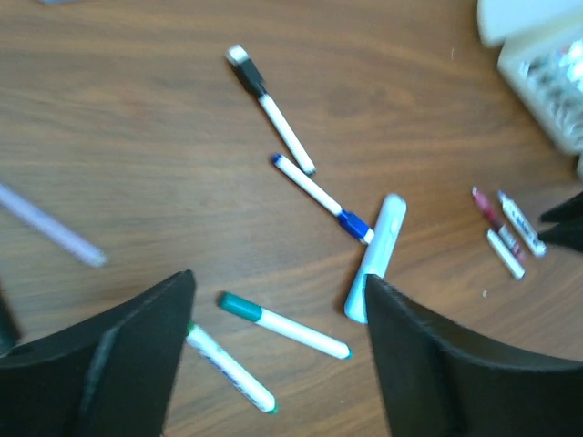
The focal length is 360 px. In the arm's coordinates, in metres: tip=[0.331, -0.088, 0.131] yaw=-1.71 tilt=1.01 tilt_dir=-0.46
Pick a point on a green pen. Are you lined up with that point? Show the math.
Green pen: pixel (229, 365)
Spot straight below the gripper: (209, 268)
Gap right in the picture ≈ 0.014 m
Gap up in the picture ≈ -0.068 m
Picture right, in the arm's axes = (cos(yaw), sin(yaw)) = (cos(-1.71), sin(-1.71)) = (-0.139, -0.990)
Picture up, in the arm's axes = (-sin(yaw), cos(yaw)) = (0.990, -0.139)
Move = gap right × picture right + gap up × picture up = 0.014 × (-0.139, -0.990) + (-0.068) × (0.990, -0.139) = (-0.069, -0.004) m
Target = tip + move = (0.331, -0.088) + (-0.069, -0.004) = (0.262, -0.092) m
Distance to move = √((-0.069)² + (-0.004)²) = 0.069 m
Lined up (within 0.02 m)? 0.069 ≥ 0.02, so no
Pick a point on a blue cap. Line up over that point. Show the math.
Blue cap: pixel (355, 225)
Spot straight below the gripper: (209, 268)
Gap right in the picture ≈ 0.121 m
Gap up in the picture ≈ 0.035 m
Picture right, in the arm's axes = (cos(yaw), sin(yaw)) = (cos(-1.71), sin(-1.71)) = (-0.139, -0.990)
Picture up, in the arm's axes = (-sin(yaw), cos(yaw)) = (0.990, -0.139)
Move = gap right × picture right + gap up × picture up = 0.121 × (-0.139, -0.990) + 0.035 × (0.990, -0.139) = (0.018, -0.125) m
Target = tip + move = (0.331, -0.088) + (0.018, -0.125) = (0.349, -0.213) m
Distance to move = √(0.018² + (-0.125)²) = 0.126 m
Lined up to begin with (within 0.02 m)? 0.126 ≥ 0.02, so no
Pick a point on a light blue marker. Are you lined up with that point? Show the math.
Light blue marker: pixel (378, 256)
Spot straight below the gripper: (209, 268)
Gap right in the picture ≈ 0.142 m
Gap up in the picture ≈ 0.009 m
Picture right, in the arm's axes = (cos(yaw), sin(yaw)) = (cos(-1.71), sin(-1.71)) = (-0.139, -0.990)
Picture up, in the arm's axes = (-sin(yaw), cos(yaw)) = (0.990, -0.139)
Move = gap right × picture right + gap up × picture up = 0.142 × (-0.139, -0.990) + 0.009 × (0.990, -0.139) = (-0.011, -0.142) m
Target = tip + move = (0.331, -0.088) + (-0.011, -0.142) = (0.320, -0.230) m
Distance to move = √((-0.011)² + (-0.142)²) = 0.142 m
Lined up (within 0.02 m)? 0.142 ≥ 0.02, so no
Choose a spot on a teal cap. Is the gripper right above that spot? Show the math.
Teal cap: pixel (241, 309)
Spot straight below the gripper: (209, 268)
Gap right in the picture ≈ 0.021 m
Gap up in the picture ≈ -0.029 m
Picture right, in the arm's axes = (cos(yaw), sin(yaw)) = (cos(-1.71), sin(-1.71)) = (-0.139, -0.990)
Picture up, in the arm's axes = (-sin(yaw), cos(yaw)) = (0.990, -0.139)
Move = gap right × picture right + gap up × picture up = 0.021 × (-0.139, -0.990) + (-0.029) × (0.990, -0.139) = (-0.032, -0.017) m
Target = tip + move = (0.331, -0.088) + (-0.032, -0.017) = (0.299, -0.105) m
Distance to move = √((-0.032)² + (-0.017)²) = 0.036 m
Lined up (within 0.02 m)? 0.036 ≥ 0.02, so no
